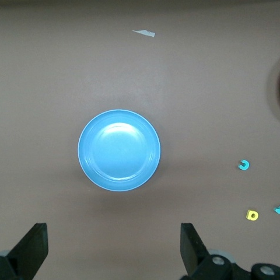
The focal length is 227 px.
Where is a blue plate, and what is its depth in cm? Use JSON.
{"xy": [118, 150], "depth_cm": 56.0}
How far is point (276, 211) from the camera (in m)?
0.570
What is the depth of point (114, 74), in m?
0.551
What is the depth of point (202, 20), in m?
0.538
